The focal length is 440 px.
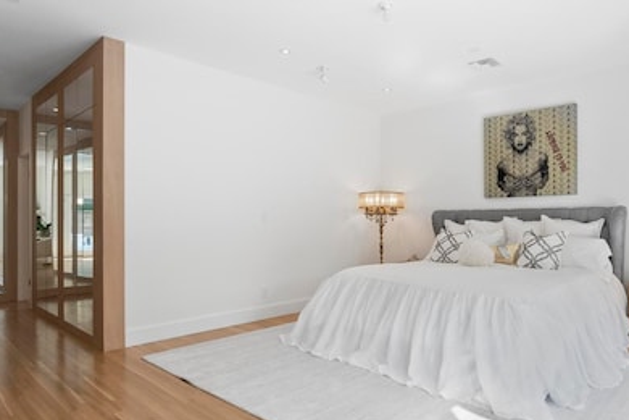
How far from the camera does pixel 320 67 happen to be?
14.4 feet

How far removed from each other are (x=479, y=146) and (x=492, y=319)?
9.80 feet

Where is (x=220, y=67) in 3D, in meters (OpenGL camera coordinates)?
(-0.88, 1.40, -4.60)

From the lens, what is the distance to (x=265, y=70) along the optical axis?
4.61 m

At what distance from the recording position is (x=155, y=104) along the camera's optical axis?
427 cm

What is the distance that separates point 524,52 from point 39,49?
167 inches

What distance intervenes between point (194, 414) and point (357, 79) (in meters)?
3.54

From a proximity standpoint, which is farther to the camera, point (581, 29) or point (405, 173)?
point (405, 173)

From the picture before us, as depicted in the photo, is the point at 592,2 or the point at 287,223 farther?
the point at 287,223

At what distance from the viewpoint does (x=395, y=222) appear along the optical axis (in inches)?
235

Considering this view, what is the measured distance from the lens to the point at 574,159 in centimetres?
415

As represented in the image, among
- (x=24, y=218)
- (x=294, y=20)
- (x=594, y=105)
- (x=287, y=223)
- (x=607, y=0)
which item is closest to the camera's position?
(x=607, y=0)

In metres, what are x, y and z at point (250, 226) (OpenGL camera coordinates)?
(-0.64, -0.19, -4.87)

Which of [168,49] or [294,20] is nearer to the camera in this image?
[294,20]

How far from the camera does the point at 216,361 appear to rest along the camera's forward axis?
137 inches

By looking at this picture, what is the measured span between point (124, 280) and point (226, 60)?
2193mm

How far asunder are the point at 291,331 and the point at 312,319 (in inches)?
18.5

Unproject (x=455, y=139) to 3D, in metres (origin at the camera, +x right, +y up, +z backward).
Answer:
(1.77, 0.86, -5.28)

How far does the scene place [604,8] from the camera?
2.83 meters

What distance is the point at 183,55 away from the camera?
172 inches

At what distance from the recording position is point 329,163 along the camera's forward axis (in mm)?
5617

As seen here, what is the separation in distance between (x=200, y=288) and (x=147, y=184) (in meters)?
1.09

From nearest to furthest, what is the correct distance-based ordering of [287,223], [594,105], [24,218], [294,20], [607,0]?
1. [607,0]
2. [294,20]
3. [594,105]
4. [287,223]
5. [24,218]
